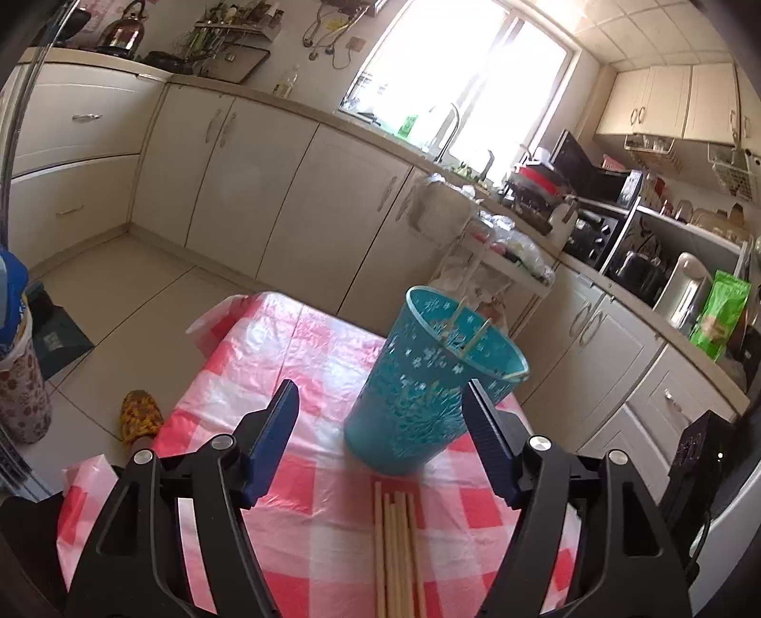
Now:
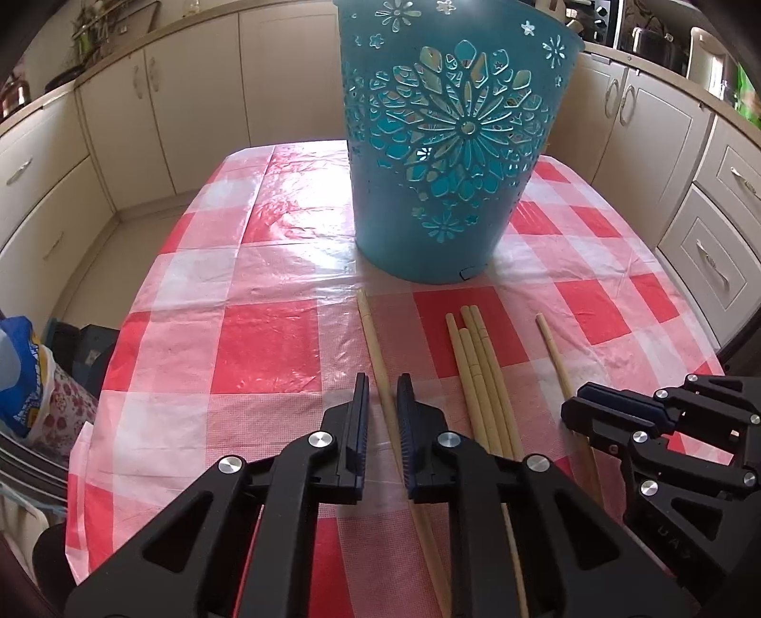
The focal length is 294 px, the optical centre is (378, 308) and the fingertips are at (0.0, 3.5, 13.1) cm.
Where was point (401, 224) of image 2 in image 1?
[380, 441]
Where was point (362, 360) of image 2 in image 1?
[335, 505]
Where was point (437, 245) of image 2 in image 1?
[395, 457]
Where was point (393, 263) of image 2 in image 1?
[364, 454]
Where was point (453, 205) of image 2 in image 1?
[412, 445]
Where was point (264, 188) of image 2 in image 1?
[290, 350]
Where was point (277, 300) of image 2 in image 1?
[292, 453]
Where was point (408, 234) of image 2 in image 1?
[380, 445]
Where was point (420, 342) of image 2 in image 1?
[368, 505]
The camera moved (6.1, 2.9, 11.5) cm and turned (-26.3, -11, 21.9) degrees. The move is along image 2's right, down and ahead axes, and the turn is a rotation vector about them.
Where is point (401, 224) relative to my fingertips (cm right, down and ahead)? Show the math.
In image 1: (380, 441)
Lens distortion: too large to triangulate
Estimated depth ≈ 14.8 cm
Right of the camera ≈ 1.2 cm
Down from the camera ≈ -4.4 cm
From the fingertips = (right, down, depth) − fingertips = (1.2, -4.4, 14.8) − (0.0, 3.5, 13.1) = (1.2, -7.9, 1.7) cm
Would closing now pinch that exact spot? no
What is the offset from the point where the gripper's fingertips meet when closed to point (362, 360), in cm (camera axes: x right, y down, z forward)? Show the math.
In image 1: (335, 505)
Lens distortion: too large to triangulate
Estimated depth ≈ 14.1 cm
Right of the camera = (x − centre x) × depth / focal length = (362 − 378) × 14.1 / 294 = -0.8 cm
Down from the camera = (y − centre y) × depth / focal length = (360 − 308) × 14.1 / 294 = 2.5 cm
From the fingertips = (right, down, depth) − fingertips = (-0.8, 2.5, 14.1) − (0.0, 3.5, 13.1) = (-0.8, -1.0, 1.0) cm
Would closing now pinch that exact spot? maybe
